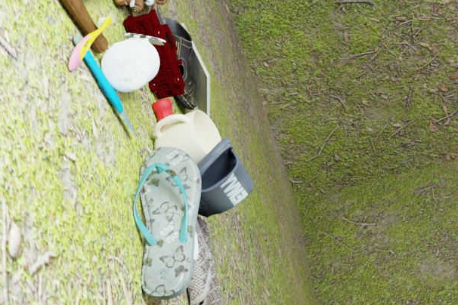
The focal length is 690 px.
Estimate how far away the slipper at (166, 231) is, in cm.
100.4
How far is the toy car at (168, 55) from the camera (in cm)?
129.4
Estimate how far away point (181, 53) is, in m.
1.447
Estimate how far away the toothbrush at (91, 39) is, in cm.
95.9
